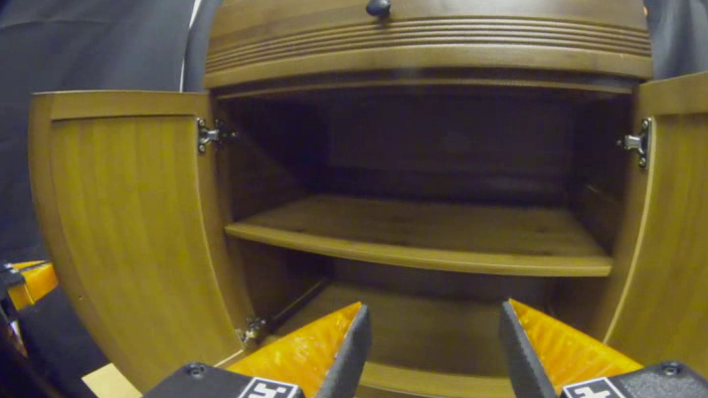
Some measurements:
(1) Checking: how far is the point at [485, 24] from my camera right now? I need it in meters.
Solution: 0.242
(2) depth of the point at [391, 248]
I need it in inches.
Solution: 15.5
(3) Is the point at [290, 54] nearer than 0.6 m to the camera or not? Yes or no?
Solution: Yes
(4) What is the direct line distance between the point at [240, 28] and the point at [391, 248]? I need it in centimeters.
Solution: 38.4
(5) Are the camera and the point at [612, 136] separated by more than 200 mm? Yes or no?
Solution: Yes
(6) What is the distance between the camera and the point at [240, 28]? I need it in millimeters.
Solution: 357
